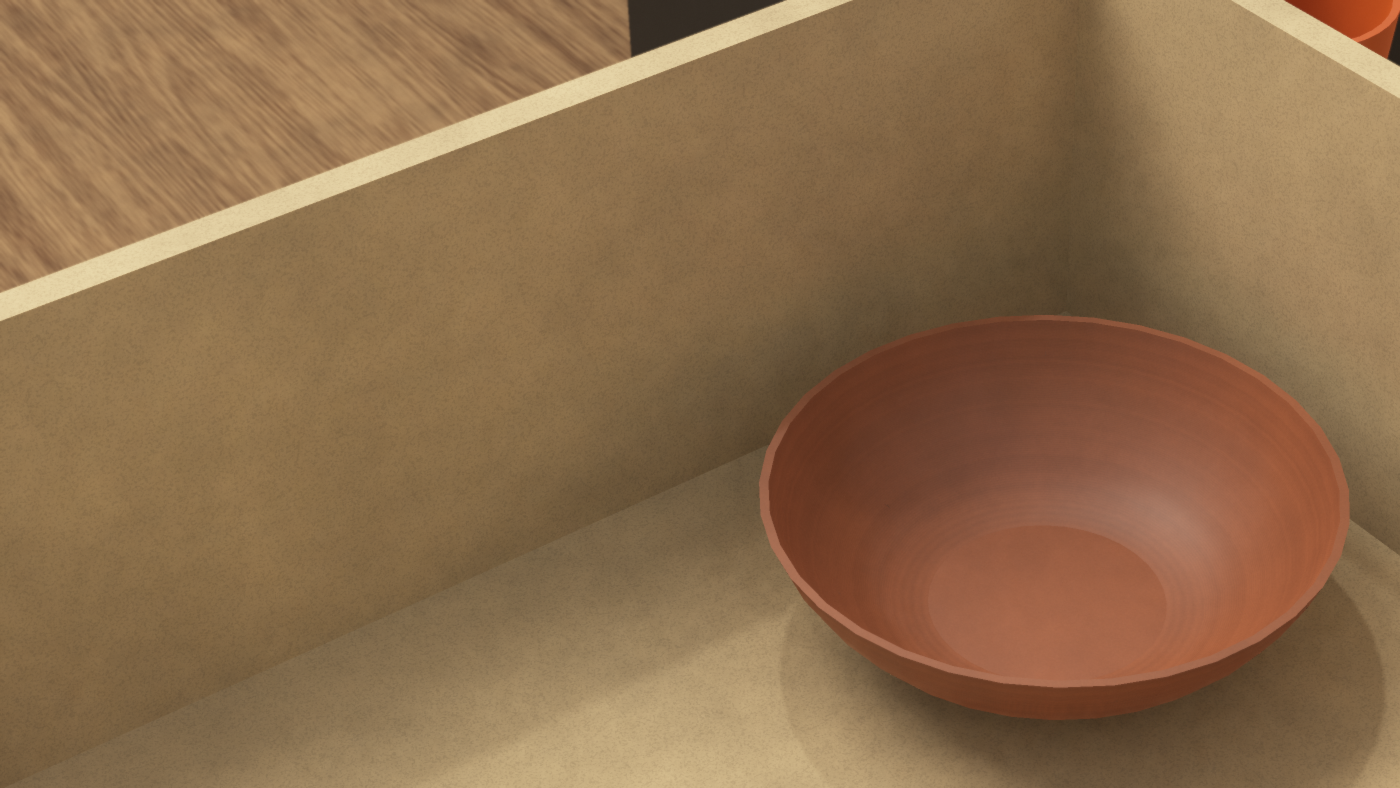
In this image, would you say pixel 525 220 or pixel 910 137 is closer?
pixel 525 220

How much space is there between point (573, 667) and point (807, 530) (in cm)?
8.8

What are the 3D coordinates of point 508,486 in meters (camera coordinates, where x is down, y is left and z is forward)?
(0.031, 0.064, 0.963)

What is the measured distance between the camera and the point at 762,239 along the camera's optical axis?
973 mm

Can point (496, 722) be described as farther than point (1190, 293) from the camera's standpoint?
No

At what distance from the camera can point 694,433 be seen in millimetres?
1001

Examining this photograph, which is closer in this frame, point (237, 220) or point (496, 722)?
point (237, 220)

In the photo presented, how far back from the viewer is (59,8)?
289.3cm

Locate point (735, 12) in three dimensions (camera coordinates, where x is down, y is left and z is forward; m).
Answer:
(-0.300, -0.028, 2.263)

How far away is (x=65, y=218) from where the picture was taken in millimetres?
2586

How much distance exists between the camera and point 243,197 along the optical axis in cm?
260.1

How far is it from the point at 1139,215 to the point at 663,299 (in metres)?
0.181

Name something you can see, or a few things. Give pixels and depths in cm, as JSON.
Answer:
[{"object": "bowl", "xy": [1054, 513], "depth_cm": 98.1}]

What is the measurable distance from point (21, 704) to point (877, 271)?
33.0 cm

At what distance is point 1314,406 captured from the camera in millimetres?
973

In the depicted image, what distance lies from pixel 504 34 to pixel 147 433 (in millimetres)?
1980

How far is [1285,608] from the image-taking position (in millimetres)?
897

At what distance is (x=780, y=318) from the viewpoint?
0.997 metres
